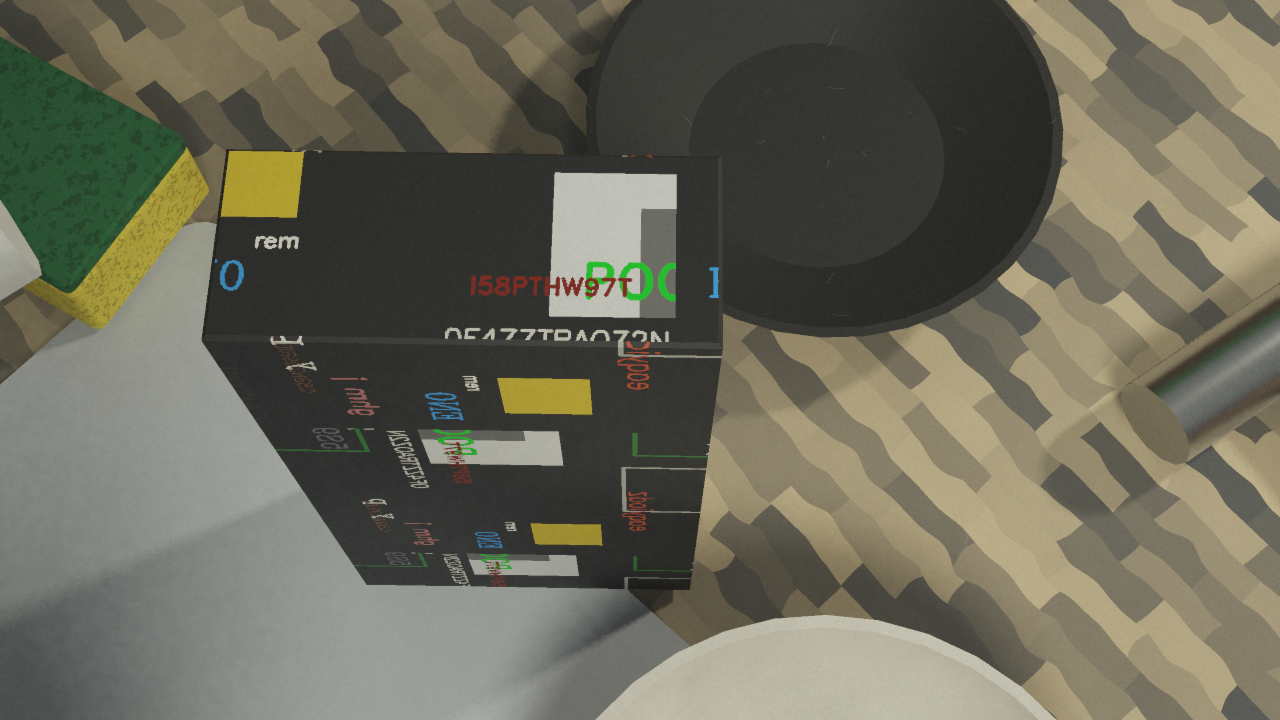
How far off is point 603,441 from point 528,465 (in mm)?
23

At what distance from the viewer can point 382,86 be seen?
1.616 ft

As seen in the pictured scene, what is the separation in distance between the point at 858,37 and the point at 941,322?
0.10m

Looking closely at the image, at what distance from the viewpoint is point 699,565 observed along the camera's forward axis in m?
0.43

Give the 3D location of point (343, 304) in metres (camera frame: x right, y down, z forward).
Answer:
(-0.051, -0.010, 0.268)

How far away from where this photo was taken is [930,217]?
47.1 centimetres

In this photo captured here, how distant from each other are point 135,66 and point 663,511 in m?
0.25

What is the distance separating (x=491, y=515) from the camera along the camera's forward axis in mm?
363

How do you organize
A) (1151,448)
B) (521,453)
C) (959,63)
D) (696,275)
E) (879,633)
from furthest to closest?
(959,63)
(1151,448)
(879,633)
(521,453)
(696,275)

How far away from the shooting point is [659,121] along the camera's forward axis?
0.48 metres

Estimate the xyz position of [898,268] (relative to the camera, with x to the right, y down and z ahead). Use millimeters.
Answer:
(76, -27, 460)

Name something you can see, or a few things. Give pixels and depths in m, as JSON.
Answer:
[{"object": "plate", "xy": [843, 146], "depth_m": 0.480}]

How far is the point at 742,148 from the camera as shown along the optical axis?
48.0 centimetres

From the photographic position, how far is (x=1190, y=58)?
497 mm

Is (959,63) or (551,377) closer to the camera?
(551,377)

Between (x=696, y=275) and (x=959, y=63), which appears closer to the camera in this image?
(x=696, y=275)

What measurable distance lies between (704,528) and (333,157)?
196mm

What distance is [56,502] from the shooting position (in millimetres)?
439
